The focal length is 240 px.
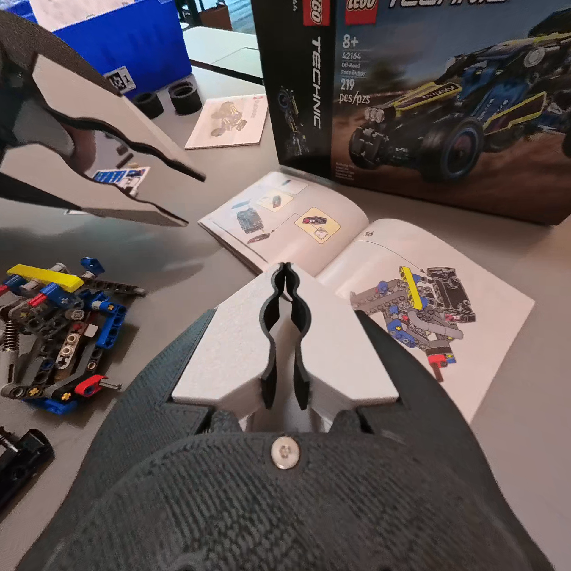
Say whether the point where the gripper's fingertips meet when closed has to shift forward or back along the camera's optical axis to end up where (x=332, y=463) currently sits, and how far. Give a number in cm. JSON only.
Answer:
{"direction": "back", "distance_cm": 10.5}

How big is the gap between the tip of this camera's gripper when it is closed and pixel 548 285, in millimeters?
187

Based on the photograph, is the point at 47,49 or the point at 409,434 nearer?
the point at 409,434

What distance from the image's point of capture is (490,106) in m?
0.151

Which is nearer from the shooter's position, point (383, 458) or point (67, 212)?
point (383, 458)

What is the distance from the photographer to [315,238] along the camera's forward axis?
20.1 cm

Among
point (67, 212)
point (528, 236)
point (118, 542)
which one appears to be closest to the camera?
point (118, 542)

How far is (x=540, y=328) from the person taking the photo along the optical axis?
156mm

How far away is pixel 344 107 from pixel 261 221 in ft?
0.366

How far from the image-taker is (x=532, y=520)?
0.371ft

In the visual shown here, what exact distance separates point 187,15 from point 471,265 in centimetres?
395.5

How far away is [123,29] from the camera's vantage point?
36.8 cm

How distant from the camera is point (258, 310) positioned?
0.309 ft

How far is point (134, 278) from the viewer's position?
220mm

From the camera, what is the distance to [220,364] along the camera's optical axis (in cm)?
7.2

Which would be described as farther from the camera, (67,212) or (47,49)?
(67,212)

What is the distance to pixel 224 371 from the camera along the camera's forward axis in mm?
71

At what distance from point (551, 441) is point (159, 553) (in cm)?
18.8

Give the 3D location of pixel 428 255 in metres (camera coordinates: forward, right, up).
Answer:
(0.174, 0.104, 0.022)

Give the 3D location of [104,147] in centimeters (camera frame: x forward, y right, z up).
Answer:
(35.5, -26.9, 20.5)

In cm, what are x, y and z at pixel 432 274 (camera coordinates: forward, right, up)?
(17.1, 10.5, 0.8)

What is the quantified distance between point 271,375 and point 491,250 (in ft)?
0.692

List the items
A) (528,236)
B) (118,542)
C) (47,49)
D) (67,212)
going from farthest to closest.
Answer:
(67,212)
(528,236)
(47,49)
(118,542)

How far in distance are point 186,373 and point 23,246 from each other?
32.9cm

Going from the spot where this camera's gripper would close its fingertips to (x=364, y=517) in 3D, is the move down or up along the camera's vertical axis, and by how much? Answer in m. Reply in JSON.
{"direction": "down", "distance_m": 0.055}

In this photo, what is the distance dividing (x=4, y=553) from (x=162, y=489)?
0.622ft

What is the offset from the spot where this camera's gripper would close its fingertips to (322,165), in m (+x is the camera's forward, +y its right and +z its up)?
(0.091, 0.038, 0.108)
